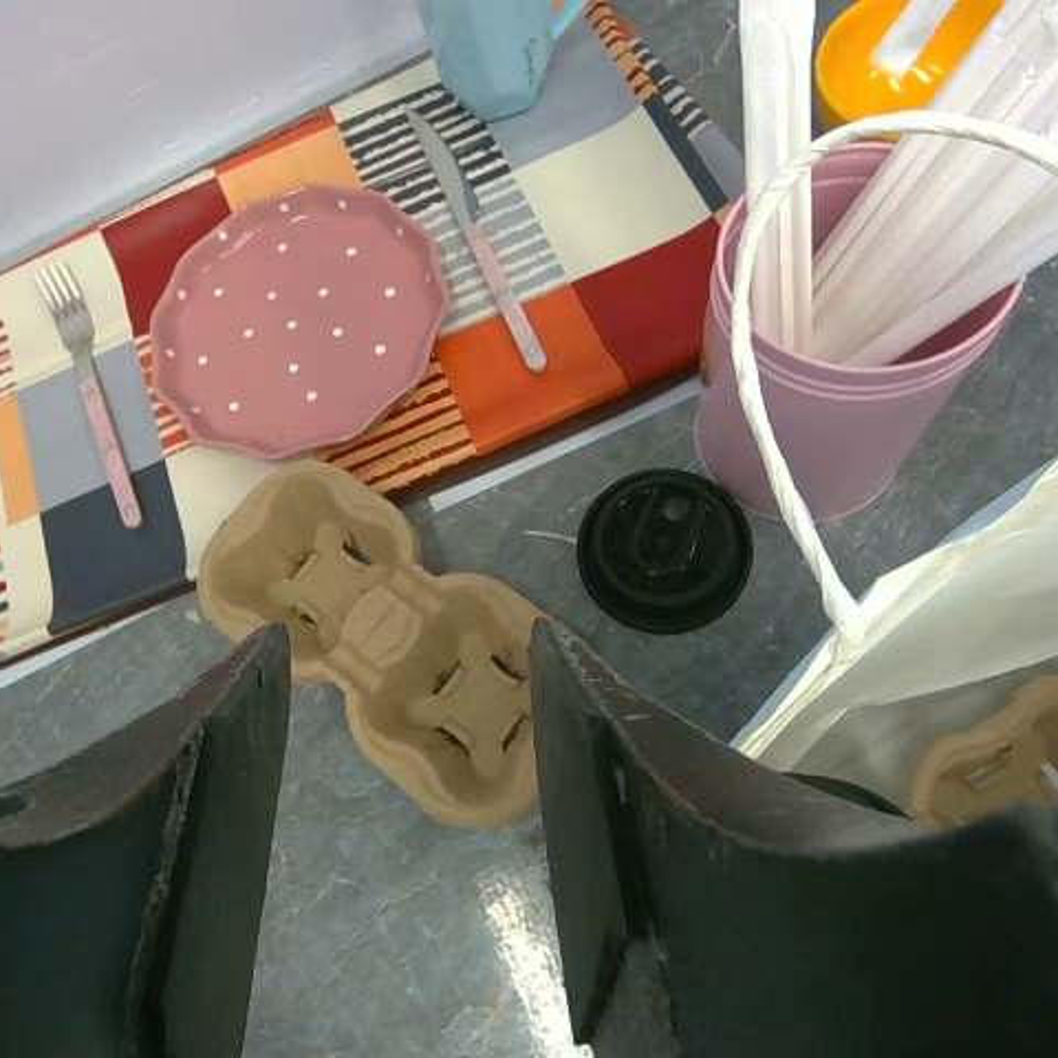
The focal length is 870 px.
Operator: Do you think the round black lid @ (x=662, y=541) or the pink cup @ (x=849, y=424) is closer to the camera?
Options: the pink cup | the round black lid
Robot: the pink cup
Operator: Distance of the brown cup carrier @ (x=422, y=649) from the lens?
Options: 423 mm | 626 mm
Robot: 423 mm
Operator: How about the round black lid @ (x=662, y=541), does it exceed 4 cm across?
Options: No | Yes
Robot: Yes
